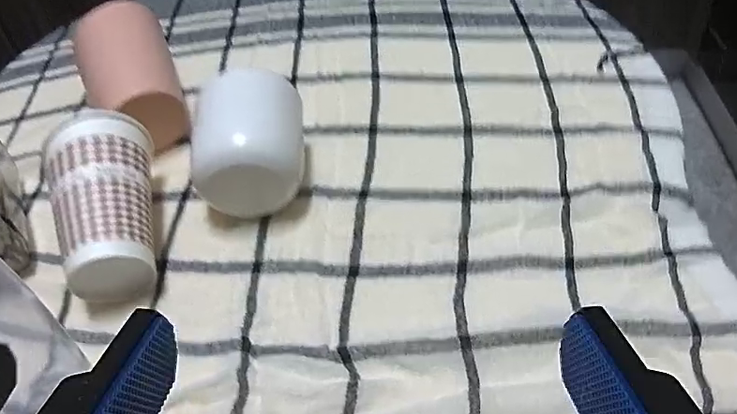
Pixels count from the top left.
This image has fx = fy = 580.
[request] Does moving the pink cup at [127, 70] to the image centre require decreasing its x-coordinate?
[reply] no
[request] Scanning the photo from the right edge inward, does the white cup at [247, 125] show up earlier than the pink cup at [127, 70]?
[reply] yes
